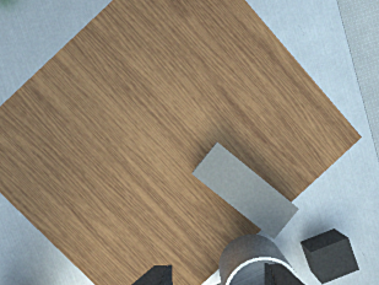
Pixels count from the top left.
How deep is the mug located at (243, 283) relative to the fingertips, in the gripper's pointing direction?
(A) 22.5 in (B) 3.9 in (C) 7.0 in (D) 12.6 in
(D) 12.6 in

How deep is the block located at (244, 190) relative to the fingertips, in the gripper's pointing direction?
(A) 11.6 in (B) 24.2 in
(A) 11.6 in

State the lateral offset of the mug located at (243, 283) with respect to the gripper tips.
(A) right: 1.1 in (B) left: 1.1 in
(A) right: 1.1 in

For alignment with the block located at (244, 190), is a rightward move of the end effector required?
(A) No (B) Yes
(B) Yes

